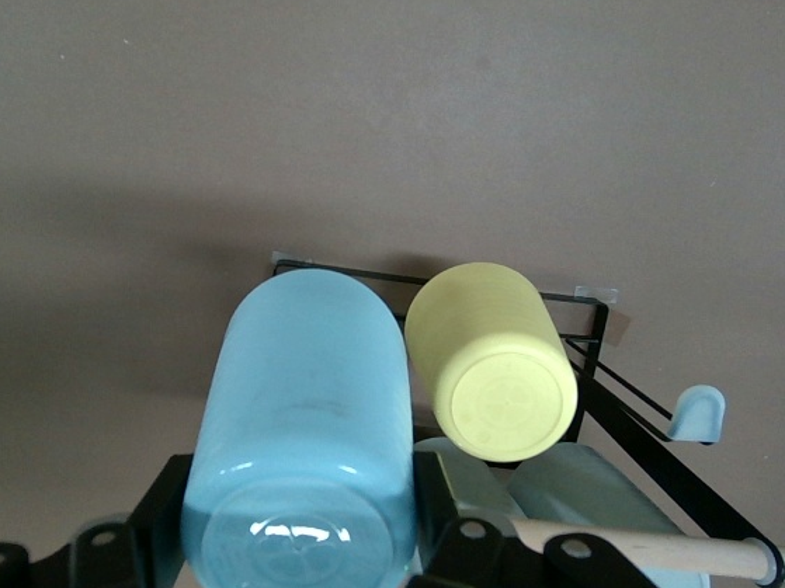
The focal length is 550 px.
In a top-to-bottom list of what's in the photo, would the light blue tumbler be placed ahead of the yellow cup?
no

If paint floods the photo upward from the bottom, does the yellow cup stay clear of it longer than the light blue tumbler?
yes

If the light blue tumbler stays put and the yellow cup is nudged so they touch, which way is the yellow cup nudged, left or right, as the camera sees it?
left

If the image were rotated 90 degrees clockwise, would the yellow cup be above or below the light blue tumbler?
below

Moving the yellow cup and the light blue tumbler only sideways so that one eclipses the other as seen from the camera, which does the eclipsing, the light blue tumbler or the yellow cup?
the light blue tumbler

